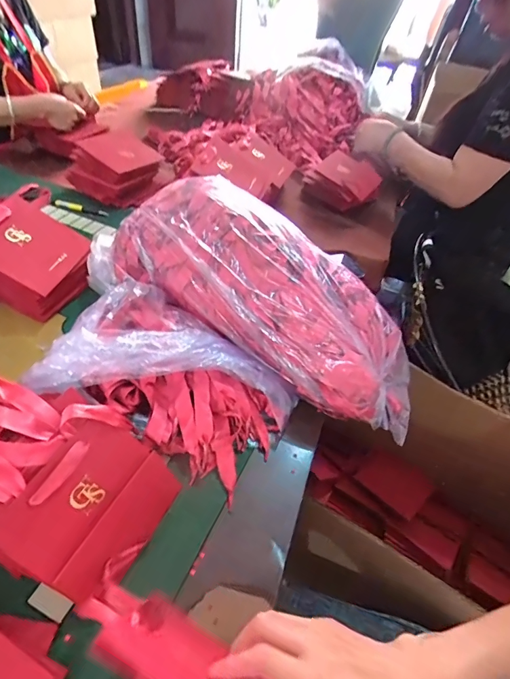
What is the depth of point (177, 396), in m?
0.441
